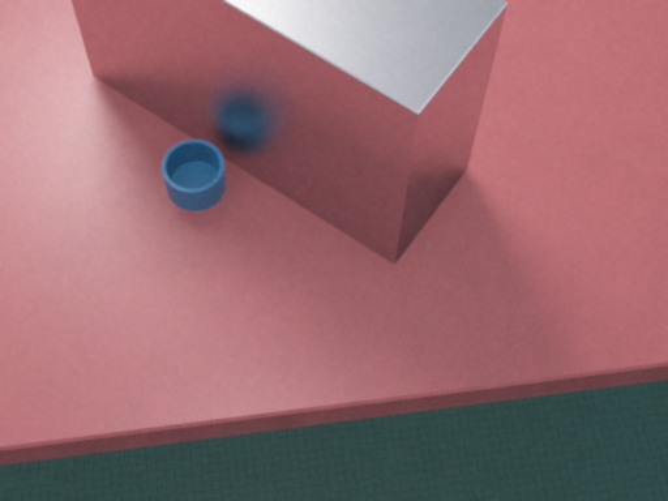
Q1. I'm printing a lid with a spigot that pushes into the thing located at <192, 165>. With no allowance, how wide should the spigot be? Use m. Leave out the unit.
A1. 0.035

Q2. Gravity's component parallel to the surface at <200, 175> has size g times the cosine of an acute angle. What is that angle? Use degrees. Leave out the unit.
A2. 90

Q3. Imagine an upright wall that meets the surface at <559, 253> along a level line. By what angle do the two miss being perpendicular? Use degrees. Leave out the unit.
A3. 0

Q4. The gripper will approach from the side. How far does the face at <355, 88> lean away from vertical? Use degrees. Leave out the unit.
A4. 0

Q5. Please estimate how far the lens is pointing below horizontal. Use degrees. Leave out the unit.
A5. 63

